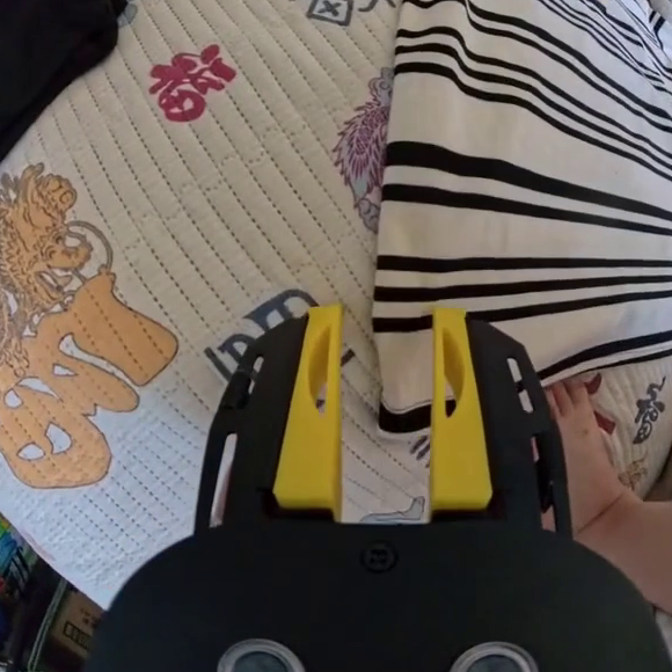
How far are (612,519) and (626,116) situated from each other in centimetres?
40.7

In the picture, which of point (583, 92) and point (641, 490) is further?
point (641, 490)

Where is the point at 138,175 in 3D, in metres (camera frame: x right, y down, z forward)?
(-0.104, -0.077, 0.138)

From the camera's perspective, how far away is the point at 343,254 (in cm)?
16.3

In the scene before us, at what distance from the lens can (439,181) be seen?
159mm

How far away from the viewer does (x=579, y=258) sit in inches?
7.41

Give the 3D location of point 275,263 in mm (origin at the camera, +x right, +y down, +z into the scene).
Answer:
(-31, -35, 158)

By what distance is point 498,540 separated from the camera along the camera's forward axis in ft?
0.156

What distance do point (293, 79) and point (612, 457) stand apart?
435mm

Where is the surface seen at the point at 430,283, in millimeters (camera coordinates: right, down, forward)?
(51, -28, 169)

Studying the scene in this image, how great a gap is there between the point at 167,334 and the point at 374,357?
0.354ft

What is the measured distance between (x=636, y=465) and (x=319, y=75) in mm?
498

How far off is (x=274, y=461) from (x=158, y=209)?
136mm

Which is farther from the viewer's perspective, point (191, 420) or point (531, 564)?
point (191, 420)

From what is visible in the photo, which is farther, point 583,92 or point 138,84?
point 583,92

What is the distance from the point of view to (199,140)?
14.1 cm

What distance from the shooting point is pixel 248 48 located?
13.1 centimetres

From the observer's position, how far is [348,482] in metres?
0.181

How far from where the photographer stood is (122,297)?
145 millimetres

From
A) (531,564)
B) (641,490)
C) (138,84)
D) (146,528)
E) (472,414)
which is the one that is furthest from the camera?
(641,490)

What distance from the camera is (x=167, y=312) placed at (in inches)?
5.94

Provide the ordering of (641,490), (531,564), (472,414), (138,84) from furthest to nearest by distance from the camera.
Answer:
(641,490) > (138,84) > (472,414) > (531,564)

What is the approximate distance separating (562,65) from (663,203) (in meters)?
0.190
